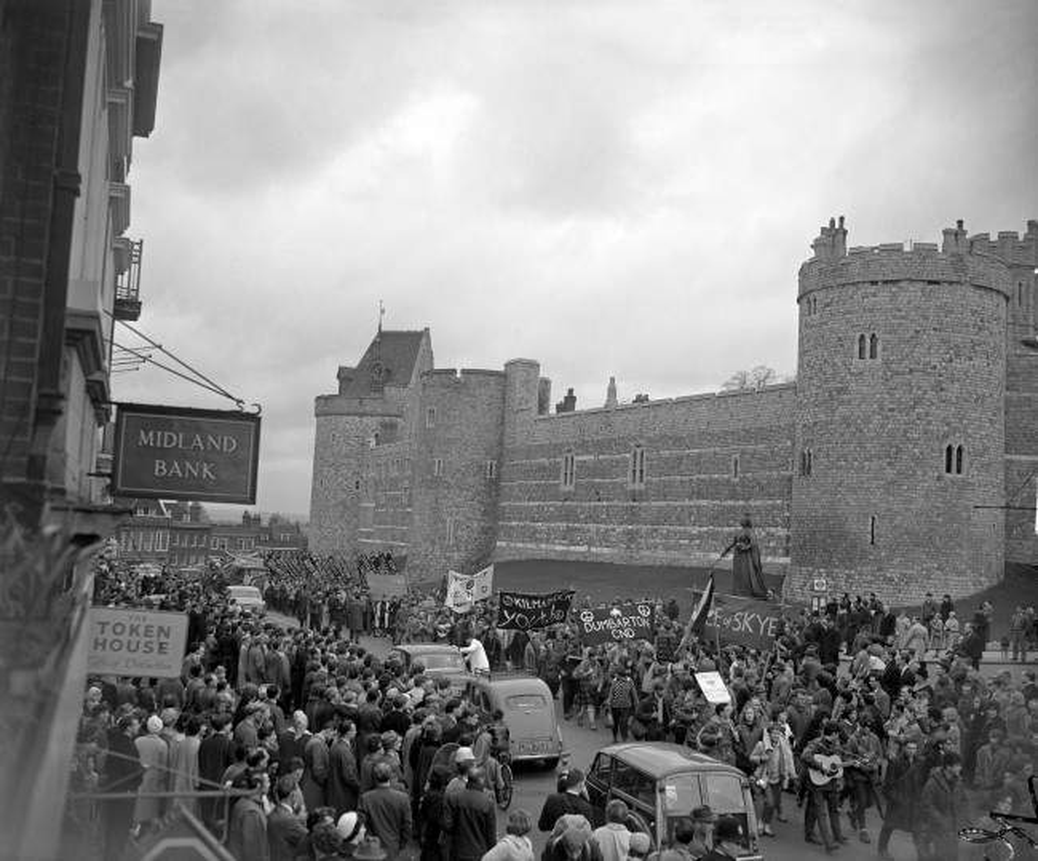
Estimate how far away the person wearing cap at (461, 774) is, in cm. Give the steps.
Edges: (465, 746), (453, 794)
Actual span ≈ 39.3 cm
Span in the image = sqrt((465 - 453)^2 + (794 - 746)^2) = 49 px
Focal length ≈ 1140 px
Depth = focal length * actual span / span in the image = 1140 * 39.3 / 49 = 914.3 cm
